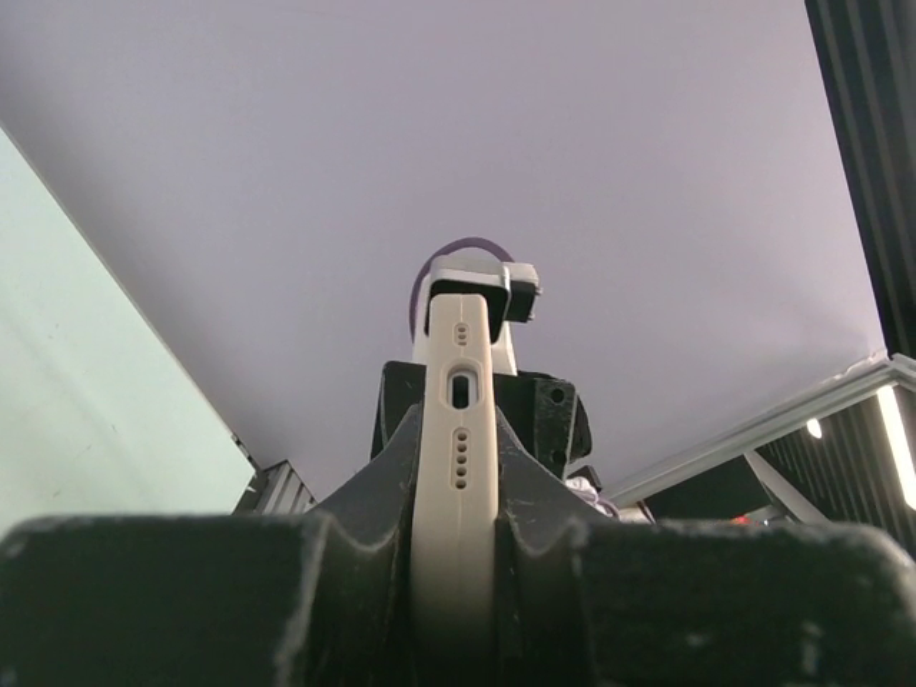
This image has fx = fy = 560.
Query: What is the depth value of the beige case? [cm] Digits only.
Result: 8.7
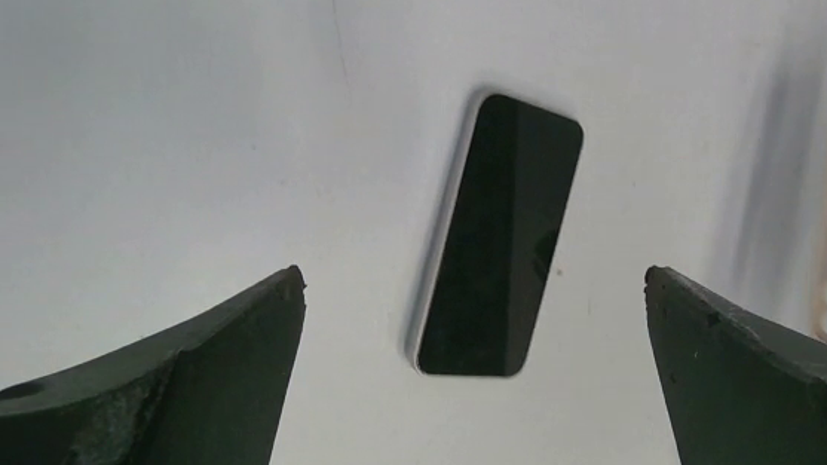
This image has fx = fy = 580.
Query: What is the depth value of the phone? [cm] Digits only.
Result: 30.3
